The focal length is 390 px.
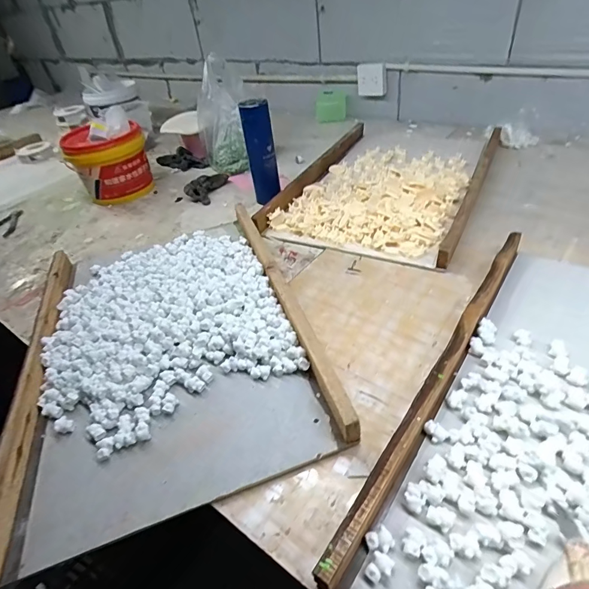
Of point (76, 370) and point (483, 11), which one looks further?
point (483, 11)

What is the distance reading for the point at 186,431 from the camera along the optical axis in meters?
0.485

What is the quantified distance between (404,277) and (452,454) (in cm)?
32.2

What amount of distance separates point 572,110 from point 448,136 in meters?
0.293

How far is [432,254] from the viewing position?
0.691 metres

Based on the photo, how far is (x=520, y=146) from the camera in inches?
39.45

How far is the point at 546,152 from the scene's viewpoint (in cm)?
96.5

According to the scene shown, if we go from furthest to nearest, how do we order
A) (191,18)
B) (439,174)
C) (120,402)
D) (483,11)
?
(191,18)
(483,11)
(439,174)
(120,402)

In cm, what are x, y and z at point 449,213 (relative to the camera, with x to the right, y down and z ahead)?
(30.2, -15.7, 76.2)

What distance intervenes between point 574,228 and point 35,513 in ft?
3.036

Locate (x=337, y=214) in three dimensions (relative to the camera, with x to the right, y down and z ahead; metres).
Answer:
(0.090, -0.165, 0.807)

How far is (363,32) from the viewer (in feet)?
3.980

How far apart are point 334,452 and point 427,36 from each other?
117.7 centimetres

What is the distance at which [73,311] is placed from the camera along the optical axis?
25.00 inches

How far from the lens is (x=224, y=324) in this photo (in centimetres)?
58.4

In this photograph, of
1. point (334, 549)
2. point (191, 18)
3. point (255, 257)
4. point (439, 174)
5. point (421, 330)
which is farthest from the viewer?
point (191, 18)

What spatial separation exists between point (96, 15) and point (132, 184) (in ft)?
6.258

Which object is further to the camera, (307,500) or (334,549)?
(307,500)

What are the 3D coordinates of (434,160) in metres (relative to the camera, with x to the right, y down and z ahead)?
(0.352, -0.339, 0.983)

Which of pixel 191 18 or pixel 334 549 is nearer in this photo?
pixel 334 549

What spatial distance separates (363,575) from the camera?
0.347 m

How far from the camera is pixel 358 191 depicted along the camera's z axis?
885 millimetres

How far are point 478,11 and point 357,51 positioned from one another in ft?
1.210
